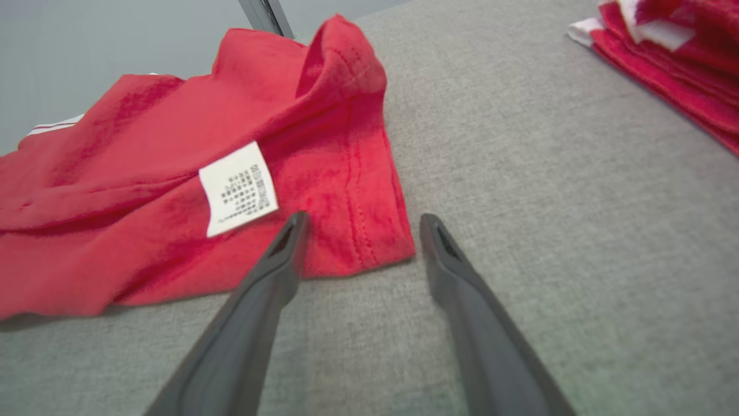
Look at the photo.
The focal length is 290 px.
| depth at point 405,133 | 5.2 inches |
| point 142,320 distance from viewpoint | 4.2 inches |
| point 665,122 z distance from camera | 4.1 inches |
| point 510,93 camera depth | 5.2 inches |
